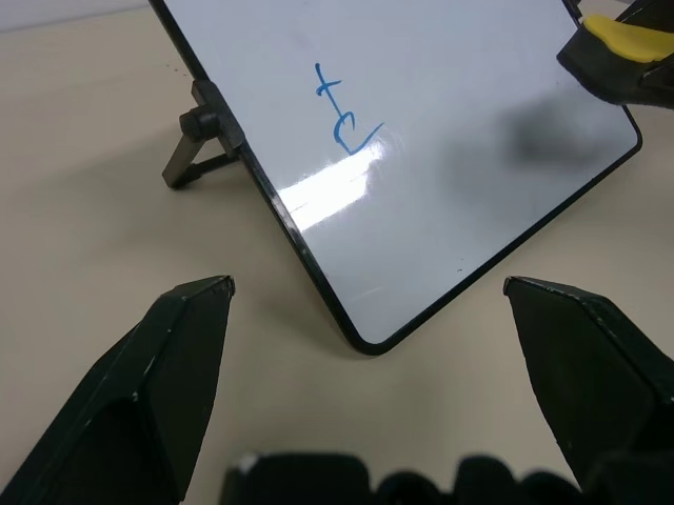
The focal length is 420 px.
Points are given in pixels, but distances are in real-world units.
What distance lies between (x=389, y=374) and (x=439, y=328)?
0.035 metres

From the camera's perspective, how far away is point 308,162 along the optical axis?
17.8 centimetres

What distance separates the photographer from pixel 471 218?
207 mm

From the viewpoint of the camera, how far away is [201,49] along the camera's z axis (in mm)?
168

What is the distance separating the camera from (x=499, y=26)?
23.8 cm

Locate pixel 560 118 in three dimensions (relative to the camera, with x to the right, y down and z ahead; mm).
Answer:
(134, -81, 245)

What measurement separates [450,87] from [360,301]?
0.125 meters

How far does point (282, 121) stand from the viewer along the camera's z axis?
177 mm

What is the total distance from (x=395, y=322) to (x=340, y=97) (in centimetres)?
10.5

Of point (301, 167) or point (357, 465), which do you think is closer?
point (357, 465)

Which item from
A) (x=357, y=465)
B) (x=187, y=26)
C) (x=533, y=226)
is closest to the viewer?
(x=357, y=465)

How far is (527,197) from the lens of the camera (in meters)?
0.224

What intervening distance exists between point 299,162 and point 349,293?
0.194 feet

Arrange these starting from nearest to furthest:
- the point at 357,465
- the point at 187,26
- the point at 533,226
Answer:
the point at 357,465, the point at 187,26, the point at 533,226

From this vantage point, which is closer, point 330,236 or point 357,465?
point 357,465

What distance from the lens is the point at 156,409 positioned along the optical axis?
61mm

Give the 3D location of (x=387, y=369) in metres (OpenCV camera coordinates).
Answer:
(0.022, 0.050, 0.180)

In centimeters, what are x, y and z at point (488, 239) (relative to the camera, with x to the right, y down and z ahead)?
(7.6, -0.8, 20.9)

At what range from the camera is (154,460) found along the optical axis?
0.063 m

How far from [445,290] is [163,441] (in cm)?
15.1

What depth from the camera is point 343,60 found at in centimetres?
19.3

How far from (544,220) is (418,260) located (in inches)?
3.43
